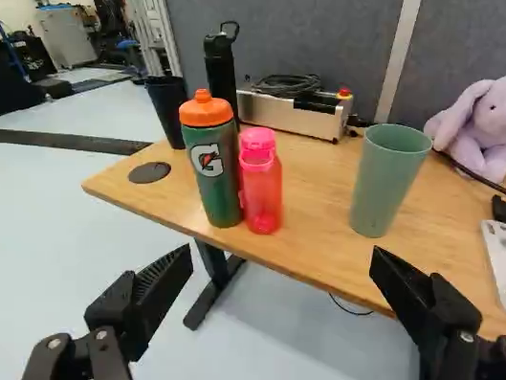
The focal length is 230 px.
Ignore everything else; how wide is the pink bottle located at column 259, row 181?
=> Side to side, the width of the pink bottle located at column 259, row 181 is about 5.9 cm.
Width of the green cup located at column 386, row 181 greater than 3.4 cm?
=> yes
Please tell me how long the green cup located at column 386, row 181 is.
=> The object referred to as the green cup located at column 386, row 181 is roughly 17.0 cm long.
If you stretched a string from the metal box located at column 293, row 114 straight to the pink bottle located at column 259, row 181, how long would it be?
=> Straight-line distance, the metal box located at column 293, row 114 to the pink bottle located at column 259, row 181: 38.3 cm.
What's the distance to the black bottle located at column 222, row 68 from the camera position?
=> The range from the camera to the black bottle located at column 222, row 68 is 54.5 cm.
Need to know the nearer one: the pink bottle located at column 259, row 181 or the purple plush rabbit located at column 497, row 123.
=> Out of the pink bottle located at column 259, row 181 and the purple plush rabbit located at column 497, row 123, closest to the camera is the pink bottle.
